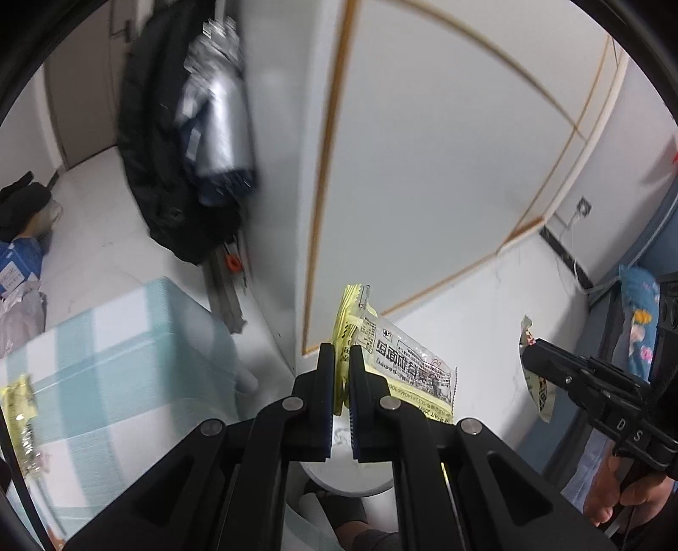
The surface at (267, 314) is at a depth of 599 millimetres.
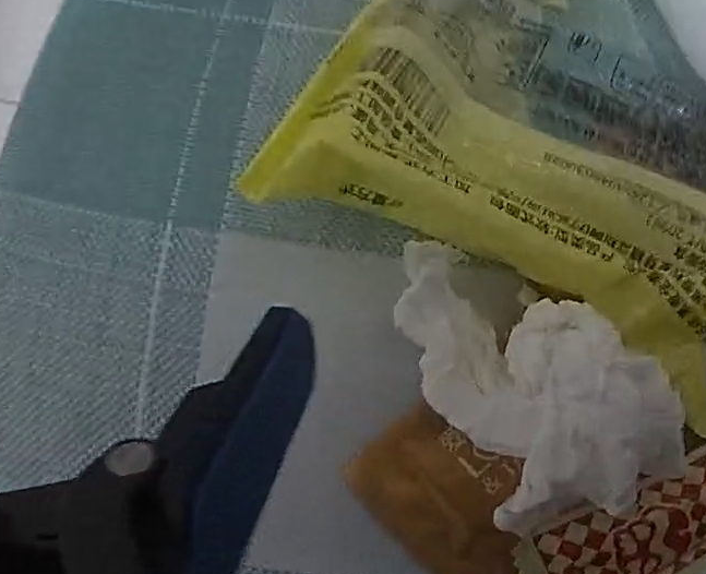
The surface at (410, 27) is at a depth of 142 millimetres.
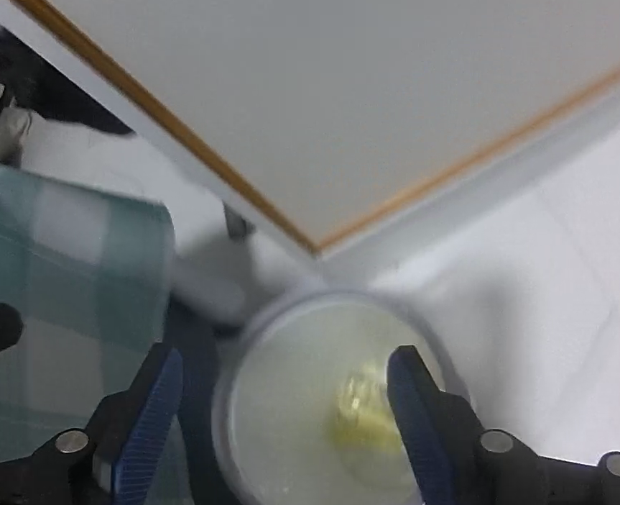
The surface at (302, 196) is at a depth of 402 millimetres.
